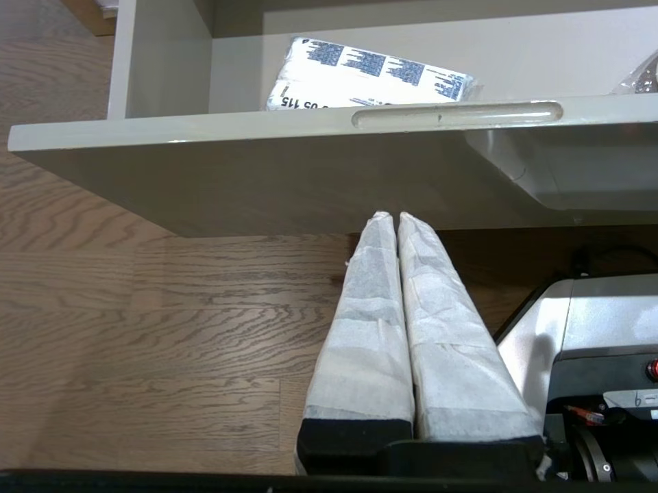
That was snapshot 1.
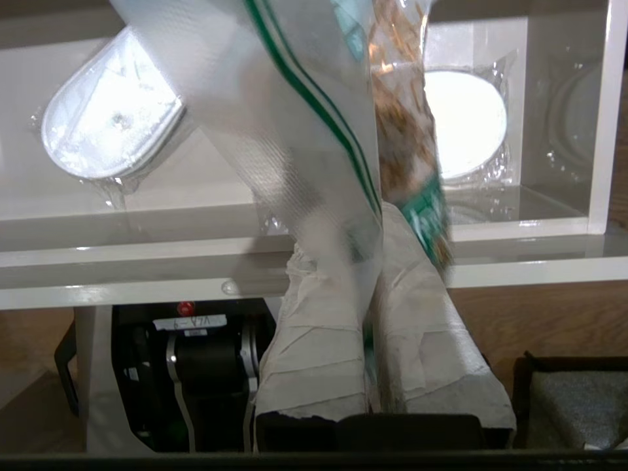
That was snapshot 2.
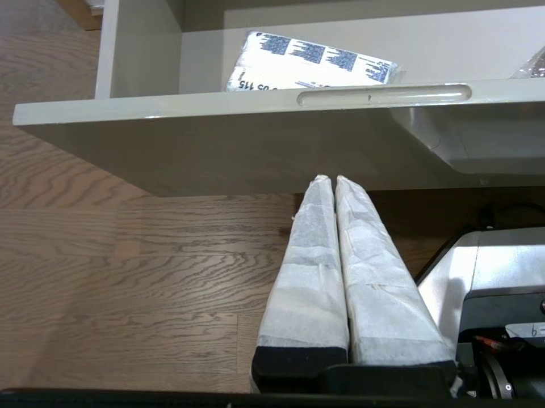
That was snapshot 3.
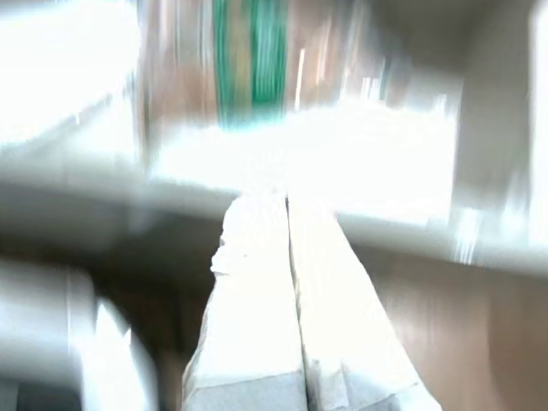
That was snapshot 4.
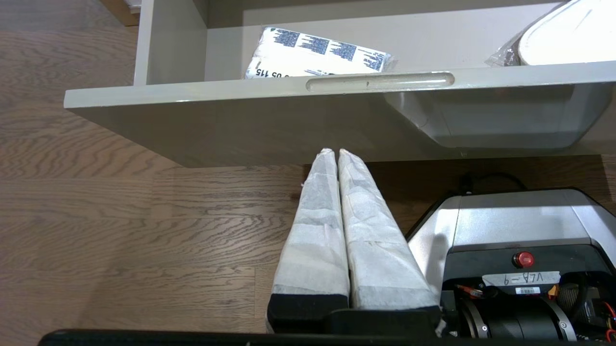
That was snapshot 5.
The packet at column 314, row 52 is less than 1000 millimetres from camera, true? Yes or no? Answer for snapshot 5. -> yes
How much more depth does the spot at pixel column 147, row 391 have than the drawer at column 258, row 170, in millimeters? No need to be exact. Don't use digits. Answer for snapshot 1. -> five hundred fifty-three millimetres
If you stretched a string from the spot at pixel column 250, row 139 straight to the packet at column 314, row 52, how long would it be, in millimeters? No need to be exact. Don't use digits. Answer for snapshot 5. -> one hundred ninety-five millimetres
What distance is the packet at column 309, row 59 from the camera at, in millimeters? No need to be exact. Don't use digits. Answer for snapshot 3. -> four hundred seventy-six millimetres
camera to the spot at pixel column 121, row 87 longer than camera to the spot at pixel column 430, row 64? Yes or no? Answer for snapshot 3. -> no
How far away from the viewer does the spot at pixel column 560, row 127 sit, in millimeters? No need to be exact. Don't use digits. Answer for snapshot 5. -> three hundred thirty-nine millimetres
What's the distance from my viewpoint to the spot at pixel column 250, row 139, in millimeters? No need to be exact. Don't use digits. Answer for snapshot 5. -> three hundred sixty-five millimetres
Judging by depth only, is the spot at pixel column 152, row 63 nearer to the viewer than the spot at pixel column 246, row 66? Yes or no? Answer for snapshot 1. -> yes
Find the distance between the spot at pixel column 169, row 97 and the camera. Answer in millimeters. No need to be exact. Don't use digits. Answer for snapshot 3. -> two hundred eighty-seven millimetres
